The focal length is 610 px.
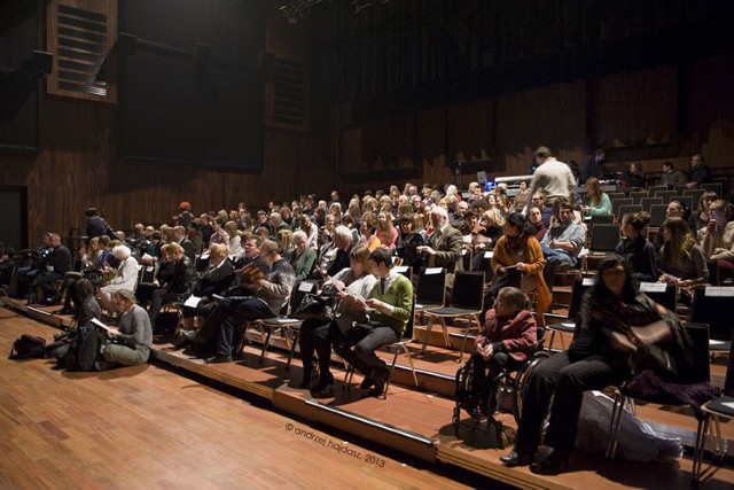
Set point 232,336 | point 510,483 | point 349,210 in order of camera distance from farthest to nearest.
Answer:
1. point 349,210
2. point 232,336
3. point 510,483

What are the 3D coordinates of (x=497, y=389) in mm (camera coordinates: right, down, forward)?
(682, 757, 3184)

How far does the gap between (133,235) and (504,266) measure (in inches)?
362

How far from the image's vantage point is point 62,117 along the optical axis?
11883 millimetres

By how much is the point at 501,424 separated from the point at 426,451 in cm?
43

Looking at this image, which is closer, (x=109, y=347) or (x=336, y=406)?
(x=336, y=406)

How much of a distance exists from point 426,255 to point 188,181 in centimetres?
914

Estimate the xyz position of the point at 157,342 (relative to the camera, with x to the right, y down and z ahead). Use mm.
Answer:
(-2203, 1026, 6398)

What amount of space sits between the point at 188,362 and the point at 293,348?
1.04 meters

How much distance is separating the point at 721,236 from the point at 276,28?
40.5ft

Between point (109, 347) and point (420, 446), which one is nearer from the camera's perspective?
point (420, 446)

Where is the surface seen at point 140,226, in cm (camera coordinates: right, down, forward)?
(-419, -34, 1126)

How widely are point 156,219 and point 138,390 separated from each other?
880 cm

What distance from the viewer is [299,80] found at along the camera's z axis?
15586 mm

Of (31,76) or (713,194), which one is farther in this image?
(31,76)

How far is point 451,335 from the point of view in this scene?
204 inches

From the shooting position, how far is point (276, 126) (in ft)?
49.5

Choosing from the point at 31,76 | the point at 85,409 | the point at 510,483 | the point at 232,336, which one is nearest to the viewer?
the point at 510,483

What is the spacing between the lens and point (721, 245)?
5.07m

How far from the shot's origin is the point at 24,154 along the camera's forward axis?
11.3 metres

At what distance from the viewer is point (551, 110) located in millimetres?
12039

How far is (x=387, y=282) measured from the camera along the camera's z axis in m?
4.21

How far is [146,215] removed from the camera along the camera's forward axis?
12961 millimetres
